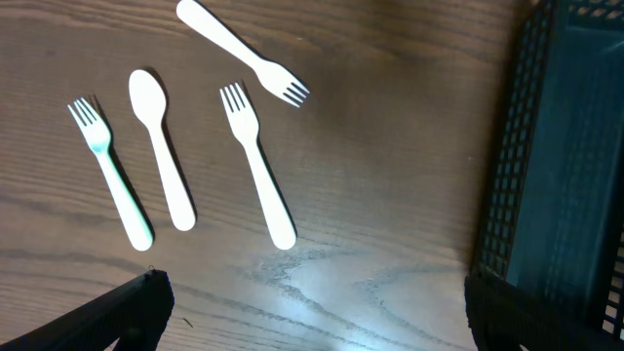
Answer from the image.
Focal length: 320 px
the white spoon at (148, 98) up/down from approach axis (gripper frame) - Up 0.4 centimetres
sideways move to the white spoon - Left 16.3 centimetres
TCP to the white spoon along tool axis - 24.1 centimetres
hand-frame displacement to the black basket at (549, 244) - Right 20.9 centimetres, down 10.4 centimetres and forward 15.2 centimetres
